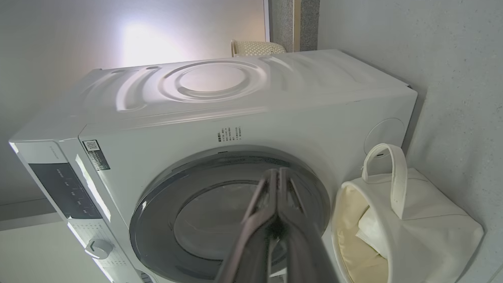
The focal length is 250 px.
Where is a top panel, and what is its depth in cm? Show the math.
Position in the image: (209, 79)
Opposite edges: (49, 107), (373, 67)
Apparent span = sqrt((373 - 49)^2 + (107 - 67)^2) = 326 px
Real span: about 80.1 cm
Distance = focal length * real span / apparent span = 250 * 80.1 / 326 = 61.4 cm
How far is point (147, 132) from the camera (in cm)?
44.1
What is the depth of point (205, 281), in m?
0.691
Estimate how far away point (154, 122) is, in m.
0.448
